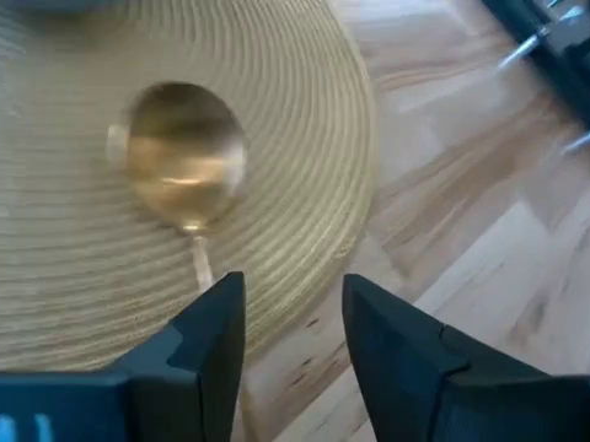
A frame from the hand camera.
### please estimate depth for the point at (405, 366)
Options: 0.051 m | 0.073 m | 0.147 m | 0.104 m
0.073 m

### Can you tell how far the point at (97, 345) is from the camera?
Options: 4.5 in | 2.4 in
4.5 in

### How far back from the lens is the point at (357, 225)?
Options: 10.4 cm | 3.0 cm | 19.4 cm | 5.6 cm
19.4 cm

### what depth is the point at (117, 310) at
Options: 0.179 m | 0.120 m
0.120 m

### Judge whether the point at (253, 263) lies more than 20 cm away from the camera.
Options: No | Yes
No

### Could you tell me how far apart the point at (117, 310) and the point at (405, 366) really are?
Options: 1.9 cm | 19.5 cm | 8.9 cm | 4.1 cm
8.9 cm

